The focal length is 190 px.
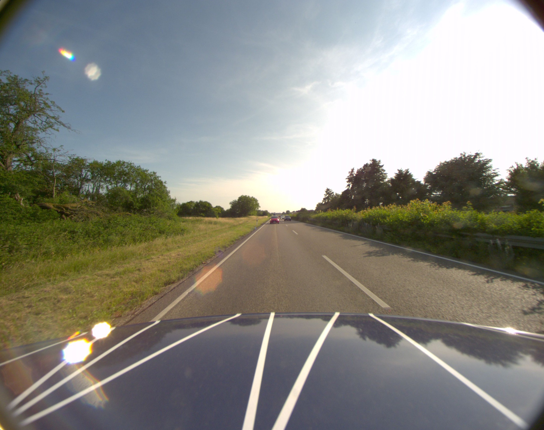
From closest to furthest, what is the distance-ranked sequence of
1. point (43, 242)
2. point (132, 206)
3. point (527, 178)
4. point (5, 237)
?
point (5, 237)
point (43, 242)
point (527, 178)
point (132, 206)

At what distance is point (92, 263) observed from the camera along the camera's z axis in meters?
6.97

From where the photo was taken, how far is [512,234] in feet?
17.7

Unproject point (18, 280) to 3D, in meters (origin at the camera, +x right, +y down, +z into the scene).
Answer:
(-6.83, 1.70, 5.13)

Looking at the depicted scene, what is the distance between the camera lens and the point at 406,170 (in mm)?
42982

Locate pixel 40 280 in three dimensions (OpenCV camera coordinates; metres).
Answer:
(-6.66, 1.81, 5.48)

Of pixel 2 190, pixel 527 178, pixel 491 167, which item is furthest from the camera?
pixel 491 167

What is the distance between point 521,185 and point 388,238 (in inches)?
844

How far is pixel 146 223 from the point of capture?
47.0ft

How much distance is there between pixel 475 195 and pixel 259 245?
39.4m

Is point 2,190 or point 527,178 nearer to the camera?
point 2,190

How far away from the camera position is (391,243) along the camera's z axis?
962 cm

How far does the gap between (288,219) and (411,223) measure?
143ft

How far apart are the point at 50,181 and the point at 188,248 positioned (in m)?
22.8

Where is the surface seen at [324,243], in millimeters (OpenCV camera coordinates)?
(2928, 1463, 10803)

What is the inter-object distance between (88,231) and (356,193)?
5946cm

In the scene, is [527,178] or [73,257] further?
[527,178]

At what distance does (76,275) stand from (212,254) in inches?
169

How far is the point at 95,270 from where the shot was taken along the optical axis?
22.1 ft

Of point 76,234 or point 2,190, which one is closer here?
point 76,234

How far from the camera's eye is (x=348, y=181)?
211 feet

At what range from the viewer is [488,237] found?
5773mm

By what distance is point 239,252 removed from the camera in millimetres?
8765
